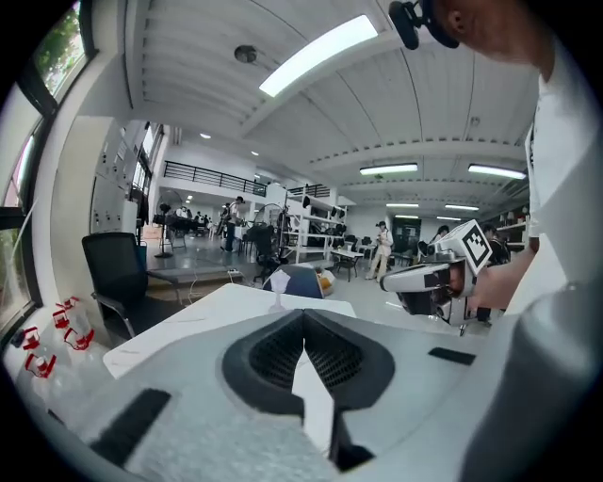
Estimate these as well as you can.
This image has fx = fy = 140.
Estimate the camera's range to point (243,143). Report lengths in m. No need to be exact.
Looking through the camera, point (243,143) is about 2.3 m away.
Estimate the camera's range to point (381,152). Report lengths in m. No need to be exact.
Looking through the camera, point (381,152) is about 2.3 m away.
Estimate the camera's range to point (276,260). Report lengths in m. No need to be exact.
Looking through the camera, point (276,260) is about 2.7 m away.
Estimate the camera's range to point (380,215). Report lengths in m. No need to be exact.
Looking through the camera, point (380,215) is about 4.9 m away.
